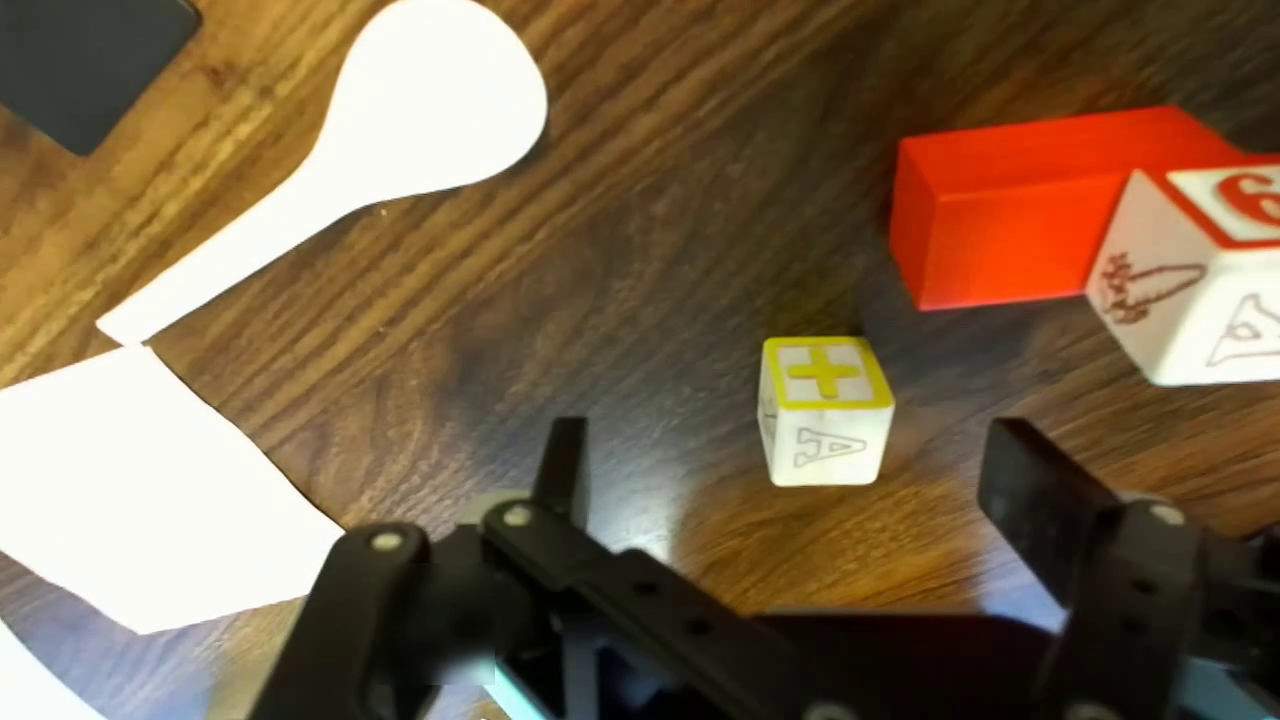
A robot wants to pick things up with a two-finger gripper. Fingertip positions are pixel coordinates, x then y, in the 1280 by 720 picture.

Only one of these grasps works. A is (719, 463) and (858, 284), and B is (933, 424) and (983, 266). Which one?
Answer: A

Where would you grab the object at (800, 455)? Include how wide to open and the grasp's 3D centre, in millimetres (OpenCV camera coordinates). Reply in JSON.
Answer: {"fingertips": [[723, 393], [906, 389]], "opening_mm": 52, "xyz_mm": [48, 8, 208]}

